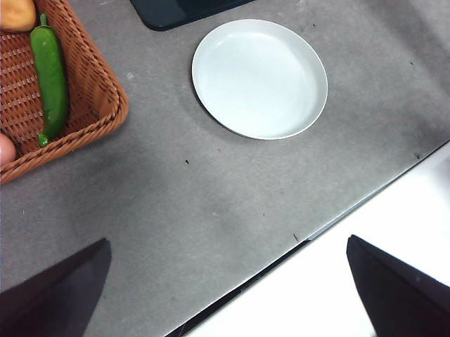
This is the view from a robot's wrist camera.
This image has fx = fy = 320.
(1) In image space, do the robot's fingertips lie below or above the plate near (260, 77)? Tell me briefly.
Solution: The robot's fingertips appear below the plate near (260, 77) in the image.
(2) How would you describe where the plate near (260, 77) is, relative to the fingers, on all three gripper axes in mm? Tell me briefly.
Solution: Approximately 41 millimeters right, 35 millimeters up and 355 millimeters forward.
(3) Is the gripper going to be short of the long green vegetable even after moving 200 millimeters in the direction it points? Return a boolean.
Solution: true
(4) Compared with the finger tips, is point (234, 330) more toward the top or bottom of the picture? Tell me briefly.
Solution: Point (234, 330) is nearer the bottom of the picture than the finger tips.
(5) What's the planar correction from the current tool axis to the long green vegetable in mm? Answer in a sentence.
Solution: Translate 197 millimeters left and 41 millimeters up.
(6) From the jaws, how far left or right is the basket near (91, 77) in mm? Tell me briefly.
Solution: 152 millimeters left, more or less.
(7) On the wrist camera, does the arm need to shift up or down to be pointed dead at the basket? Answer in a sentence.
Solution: Move up in the image.
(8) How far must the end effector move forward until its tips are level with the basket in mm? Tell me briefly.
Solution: Still 257 millimeters.
